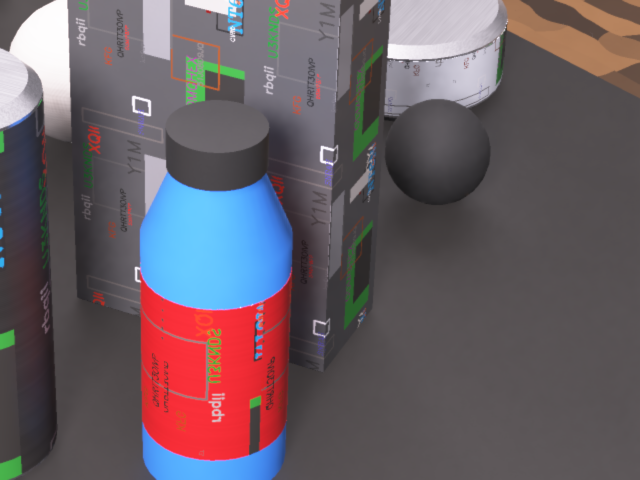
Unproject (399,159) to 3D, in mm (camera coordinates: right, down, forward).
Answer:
(30, -30, 788)

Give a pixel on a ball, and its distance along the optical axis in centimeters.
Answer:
(437, 151), 78.1 centimeters

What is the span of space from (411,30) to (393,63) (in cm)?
1.9

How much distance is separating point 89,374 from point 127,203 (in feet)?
0.193

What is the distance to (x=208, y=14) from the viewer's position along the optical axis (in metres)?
0.661

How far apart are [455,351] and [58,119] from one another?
186 mm

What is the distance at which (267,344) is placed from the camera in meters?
0.637

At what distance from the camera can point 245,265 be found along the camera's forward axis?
2.022 feet

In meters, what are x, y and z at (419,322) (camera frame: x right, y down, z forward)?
(0.035, 0.029, 0.743)

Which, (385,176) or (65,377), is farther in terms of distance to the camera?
(385,176)

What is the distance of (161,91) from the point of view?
685mm

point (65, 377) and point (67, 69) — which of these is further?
point (67, 69)

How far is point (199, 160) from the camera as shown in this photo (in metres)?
0.603

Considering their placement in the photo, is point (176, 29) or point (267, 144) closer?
point (267, 144)

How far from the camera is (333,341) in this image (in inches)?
28.23

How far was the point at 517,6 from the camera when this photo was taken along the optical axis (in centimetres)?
251.4

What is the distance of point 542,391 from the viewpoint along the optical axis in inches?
28.06

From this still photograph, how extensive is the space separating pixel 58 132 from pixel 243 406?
0.209 meters
